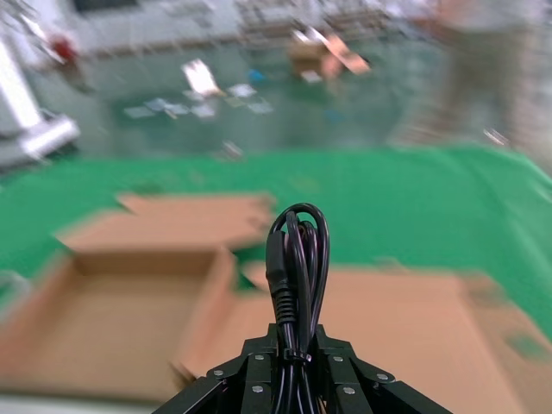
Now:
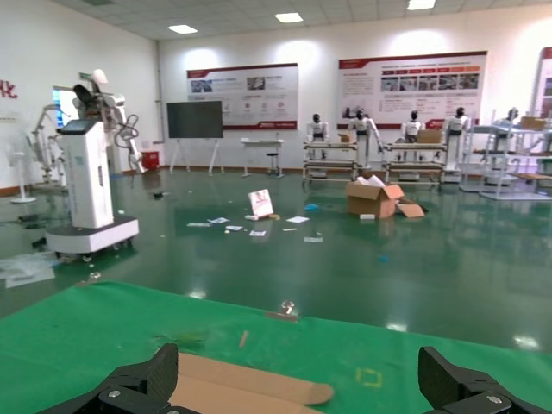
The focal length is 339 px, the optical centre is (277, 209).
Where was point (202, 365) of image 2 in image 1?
[162, 201]
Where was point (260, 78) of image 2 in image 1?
out of view
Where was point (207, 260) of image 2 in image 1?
[158, 146]
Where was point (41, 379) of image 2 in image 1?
[21, 236]
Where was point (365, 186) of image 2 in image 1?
[307, 45]
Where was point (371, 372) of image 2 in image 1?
[306, 181]
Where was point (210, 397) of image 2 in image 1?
[173, 218]
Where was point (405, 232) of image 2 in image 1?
[352, 89]
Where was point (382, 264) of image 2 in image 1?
[330, 122]
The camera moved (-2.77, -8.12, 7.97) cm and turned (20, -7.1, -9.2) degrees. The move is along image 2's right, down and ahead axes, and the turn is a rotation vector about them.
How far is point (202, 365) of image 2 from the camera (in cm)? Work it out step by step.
Same point in image 1: (162, 201)
Lens distortion: small
Corrected for the turn = (162, 201) rotated by (-20, 7.1, 9.2) degrees = (196, 305)
Disparity in y = 305 - 365 = -60 px
Pixels from centre = 305 - 209 = 96 px
Depth = (focal length · move down - pixels from centre · move ahead) / disparity = (339 · (-8.12) - 96 · 7.97) / (-60) = (-2752.68 - 765.12) / (-60) = -3517.8 / (-60) = 58.6 cm
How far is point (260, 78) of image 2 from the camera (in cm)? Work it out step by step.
Same point in image 1: out of view, so can't triangulate
Depth by eye ≈ 683.8 cm
